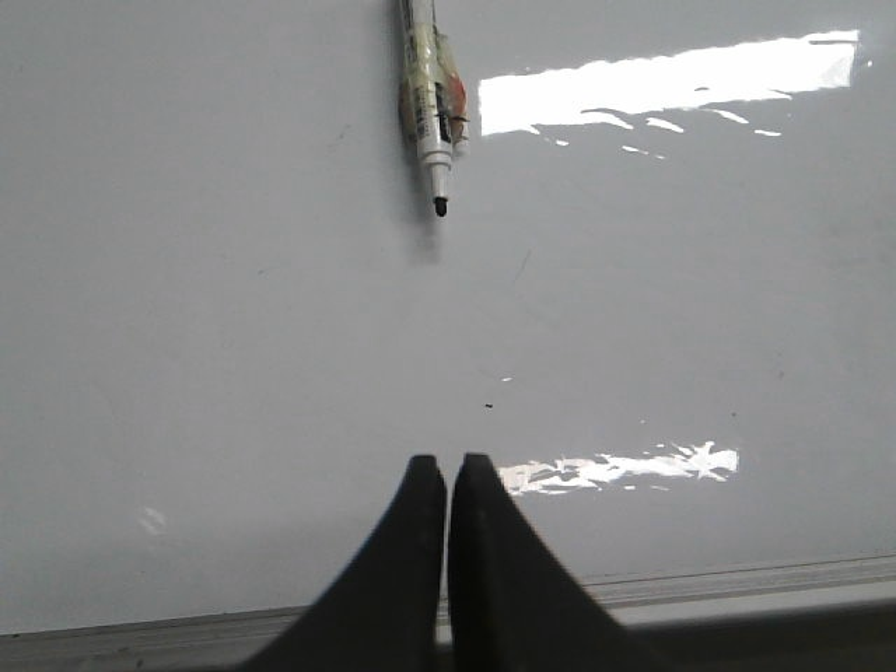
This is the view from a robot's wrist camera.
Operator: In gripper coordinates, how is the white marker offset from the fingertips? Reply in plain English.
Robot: In the tool frame, the white marker is offset from the fingertips by 3 mm to the left, 52 mm up and 204 mm forward.
